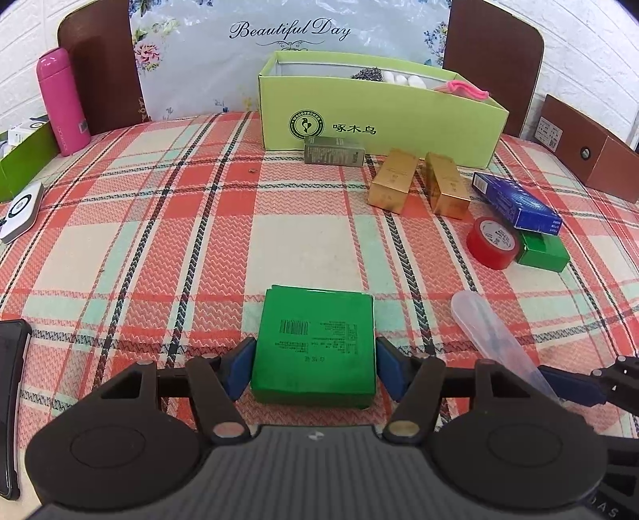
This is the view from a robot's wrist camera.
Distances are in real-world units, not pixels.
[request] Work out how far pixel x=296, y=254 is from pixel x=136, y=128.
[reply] 15.0 in
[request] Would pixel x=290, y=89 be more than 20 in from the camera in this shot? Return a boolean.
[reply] False
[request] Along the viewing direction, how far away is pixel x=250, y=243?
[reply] That's 8.5 in.
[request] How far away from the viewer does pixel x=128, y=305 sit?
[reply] About 6.8 in from the camera.
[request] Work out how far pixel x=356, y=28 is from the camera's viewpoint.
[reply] I'd estimate 12.5 in.
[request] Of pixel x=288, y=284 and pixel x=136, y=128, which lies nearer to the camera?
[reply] Pixel x=288, y=284.
